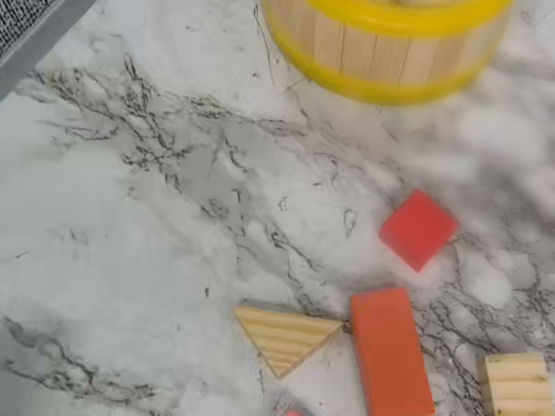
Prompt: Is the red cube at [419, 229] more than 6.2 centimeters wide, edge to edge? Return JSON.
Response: {"result": false}

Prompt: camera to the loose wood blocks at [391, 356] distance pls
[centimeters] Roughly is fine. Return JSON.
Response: {"result_cm": 25}

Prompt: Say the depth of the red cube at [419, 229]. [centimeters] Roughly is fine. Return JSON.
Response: {"result_cm": 28}

